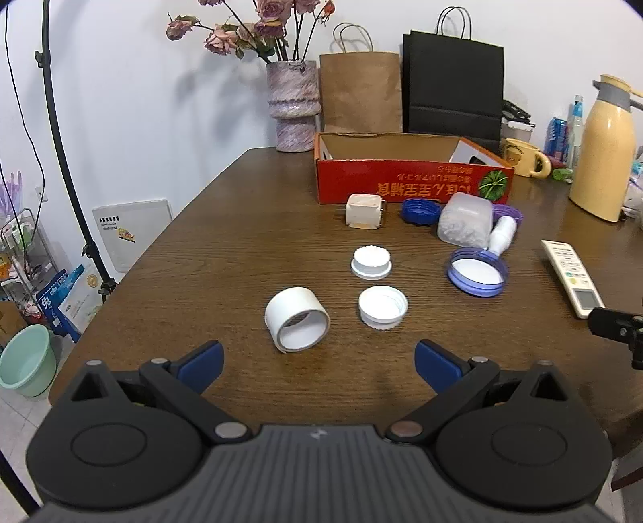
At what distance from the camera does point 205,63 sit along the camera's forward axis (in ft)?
2.230

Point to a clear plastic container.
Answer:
(464, 219)

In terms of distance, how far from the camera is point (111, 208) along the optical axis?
3.210 feet

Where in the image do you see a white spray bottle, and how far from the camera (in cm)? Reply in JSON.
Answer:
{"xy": [502, 235], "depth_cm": 31.6}

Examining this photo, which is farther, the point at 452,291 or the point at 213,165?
the point at 213,165

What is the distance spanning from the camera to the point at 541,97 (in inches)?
24.48

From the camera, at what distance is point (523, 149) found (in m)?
0.566

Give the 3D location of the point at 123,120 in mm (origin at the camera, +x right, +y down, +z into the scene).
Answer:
(-681, -511, 781)

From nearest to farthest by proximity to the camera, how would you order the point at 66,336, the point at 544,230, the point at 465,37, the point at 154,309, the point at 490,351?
the point at 490,351 → the point at 154,309 → the point at 544,230 → the point at 465,37 → the point at 66,336

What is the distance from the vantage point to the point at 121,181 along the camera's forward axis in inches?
36.16

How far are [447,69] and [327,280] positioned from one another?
0.632m

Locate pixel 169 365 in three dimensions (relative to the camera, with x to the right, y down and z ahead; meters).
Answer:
(-0.054, 0.035, 0.095)

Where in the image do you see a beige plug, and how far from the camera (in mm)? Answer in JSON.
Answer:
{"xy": [364, 211], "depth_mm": 370}

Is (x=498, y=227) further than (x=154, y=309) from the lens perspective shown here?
Yes

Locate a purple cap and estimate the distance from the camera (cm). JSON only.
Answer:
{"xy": [508, 212], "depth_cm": 37.8}

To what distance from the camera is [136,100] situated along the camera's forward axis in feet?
2.428

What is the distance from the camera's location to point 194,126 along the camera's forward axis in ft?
2.628

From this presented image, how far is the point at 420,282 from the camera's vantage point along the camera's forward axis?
292 millimetres

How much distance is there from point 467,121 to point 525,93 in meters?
0.295

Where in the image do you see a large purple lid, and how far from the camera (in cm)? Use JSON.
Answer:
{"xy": [476, 272], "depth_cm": 29.3}

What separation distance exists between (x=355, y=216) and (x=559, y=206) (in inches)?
18.19

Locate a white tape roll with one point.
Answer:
(296,325)

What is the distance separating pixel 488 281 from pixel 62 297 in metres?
1.577
